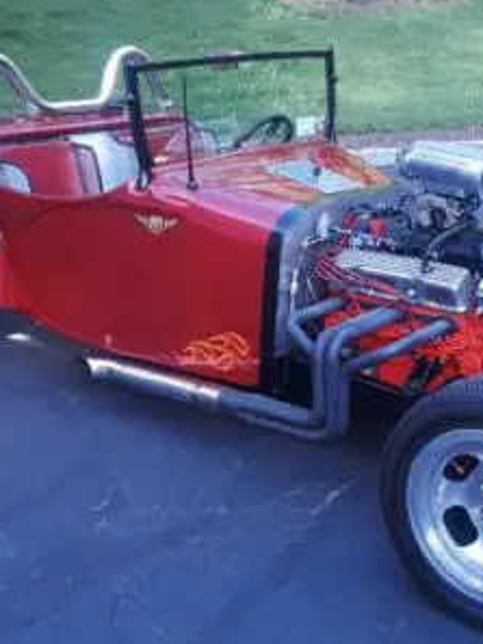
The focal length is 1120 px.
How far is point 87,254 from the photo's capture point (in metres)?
4.34

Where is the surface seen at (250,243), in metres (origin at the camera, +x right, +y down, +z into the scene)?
(0.03, -0.27, 3.81)

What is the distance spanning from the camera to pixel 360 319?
11.4 ft

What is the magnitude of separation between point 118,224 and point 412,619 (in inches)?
71.9

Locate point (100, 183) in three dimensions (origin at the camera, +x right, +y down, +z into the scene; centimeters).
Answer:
(-64, -64, 513)

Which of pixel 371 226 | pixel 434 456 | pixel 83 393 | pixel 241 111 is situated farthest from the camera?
pixel 241 111

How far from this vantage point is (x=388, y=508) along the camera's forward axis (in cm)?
324

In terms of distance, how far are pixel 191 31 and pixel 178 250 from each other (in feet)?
39.0

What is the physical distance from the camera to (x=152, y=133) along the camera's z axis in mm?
4955

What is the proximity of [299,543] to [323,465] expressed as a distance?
56 centimetres

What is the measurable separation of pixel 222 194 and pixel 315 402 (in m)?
0.88

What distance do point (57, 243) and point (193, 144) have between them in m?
0.77

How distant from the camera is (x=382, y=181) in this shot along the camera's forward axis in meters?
4.39

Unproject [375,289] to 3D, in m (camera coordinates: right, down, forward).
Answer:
(0.45, -0.11, 3.70)

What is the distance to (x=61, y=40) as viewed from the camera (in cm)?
1440

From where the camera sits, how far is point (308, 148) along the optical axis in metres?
4.63

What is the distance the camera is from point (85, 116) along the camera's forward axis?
17.6ft

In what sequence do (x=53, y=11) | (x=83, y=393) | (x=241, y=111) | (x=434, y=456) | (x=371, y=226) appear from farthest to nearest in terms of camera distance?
(x=53, y=11) → (x=241, y=111) → (x=83, y=393) → (x=371, y=226) → (x=434, y=456)

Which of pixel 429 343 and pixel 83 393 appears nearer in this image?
pixel 429 343

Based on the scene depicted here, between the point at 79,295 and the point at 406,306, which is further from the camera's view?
the point at 79,295

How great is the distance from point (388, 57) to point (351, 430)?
10437mm

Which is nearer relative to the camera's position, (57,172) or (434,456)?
(434,456)

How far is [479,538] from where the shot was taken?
319cm
